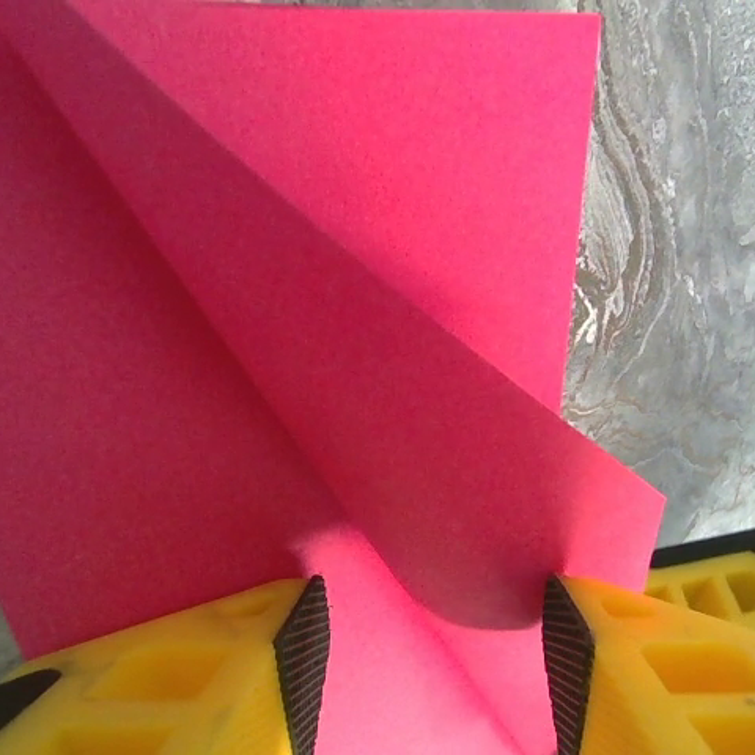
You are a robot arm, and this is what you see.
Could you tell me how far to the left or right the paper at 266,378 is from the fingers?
2.0 cm left.
